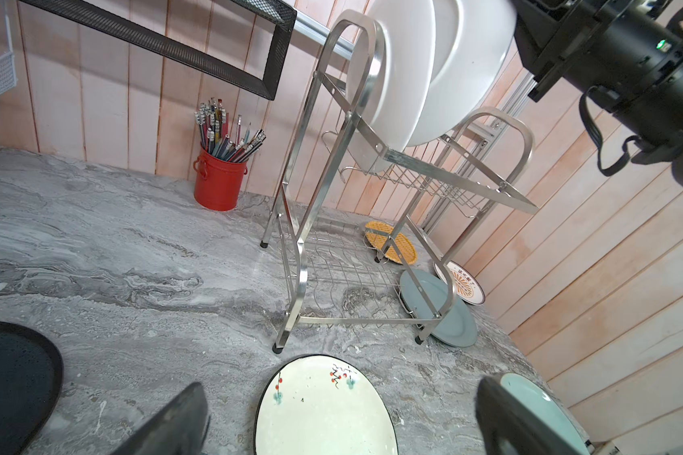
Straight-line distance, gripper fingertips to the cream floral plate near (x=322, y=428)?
32.8 cm.

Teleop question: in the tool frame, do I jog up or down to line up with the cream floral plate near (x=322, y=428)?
Down.

